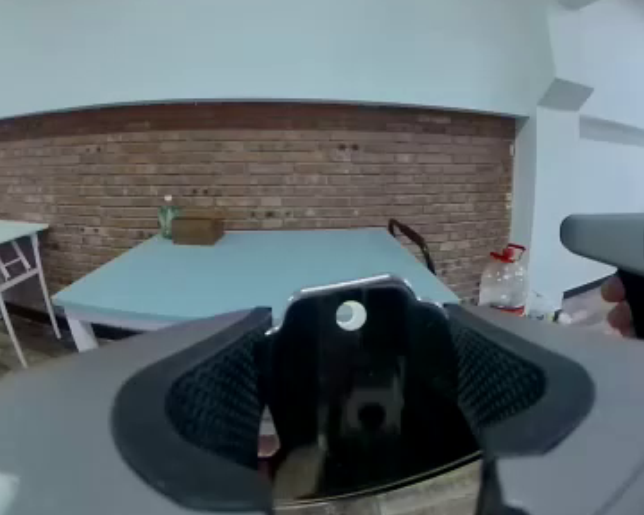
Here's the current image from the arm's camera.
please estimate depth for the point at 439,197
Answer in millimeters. The point at 439,197 sits about 1416mm away.
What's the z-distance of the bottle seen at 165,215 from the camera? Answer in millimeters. Approximately 1197mm.
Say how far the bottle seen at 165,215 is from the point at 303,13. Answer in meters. It's about 1.160m.
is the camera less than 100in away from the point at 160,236 Yes.
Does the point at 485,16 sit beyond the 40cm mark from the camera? Yes.
